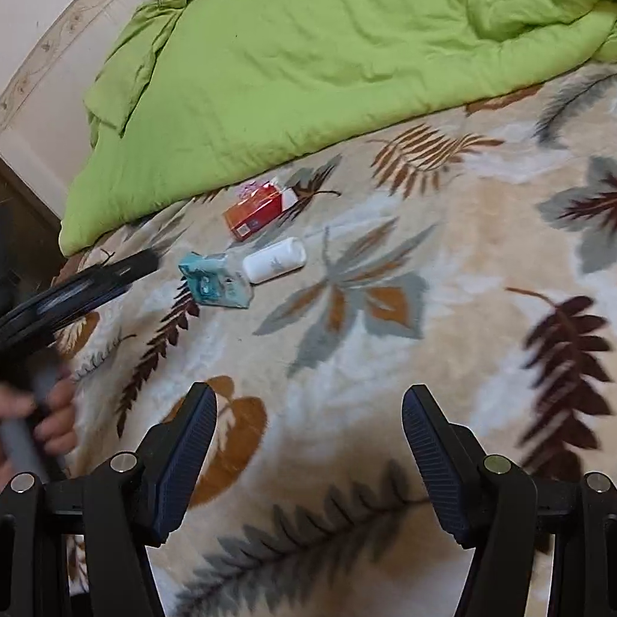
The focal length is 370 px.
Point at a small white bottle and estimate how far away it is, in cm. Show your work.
Pixel: (275, 259)
Endpoints: (243, 274), (304, 249)
Span in the image = sqrt((304 - 243)^2 + (274 - 249)^2) = 66 px
Real span ≈ 6.5 cm
Depth = focal length * real span / span in the image = 370 * 6.5 / 66 = 36.4 cm
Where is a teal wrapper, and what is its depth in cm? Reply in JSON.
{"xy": [215, 286], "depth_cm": 36.0}
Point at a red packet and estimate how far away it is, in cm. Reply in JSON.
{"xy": [255, 216], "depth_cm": 43.2}
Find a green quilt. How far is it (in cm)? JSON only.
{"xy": [346, 30], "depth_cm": 46.4}
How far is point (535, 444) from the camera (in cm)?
16.0
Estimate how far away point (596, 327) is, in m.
0.18
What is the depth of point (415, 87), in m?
0.41
